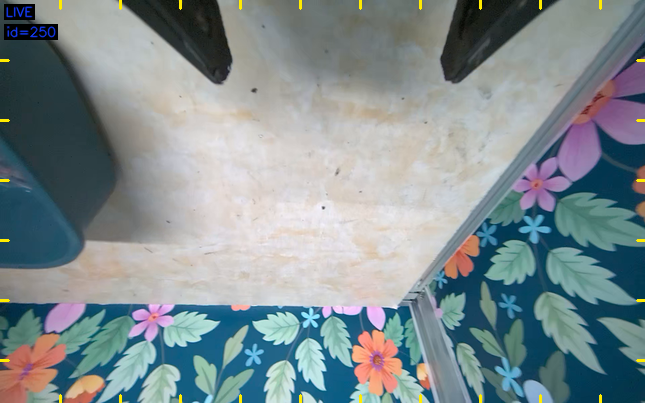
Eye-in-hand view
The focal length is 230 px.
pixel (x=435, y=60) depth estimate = 16 cm
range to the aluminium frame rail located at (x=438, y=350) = 38 cm
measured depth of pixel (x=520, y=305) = 29 cm
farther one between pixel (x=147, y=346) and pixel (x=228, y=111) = pixel (x=147, y=346)
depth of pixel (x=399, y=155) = 21 cm
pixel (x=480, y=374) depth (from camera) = 33 cm
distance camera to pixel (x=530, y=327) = 28 cm
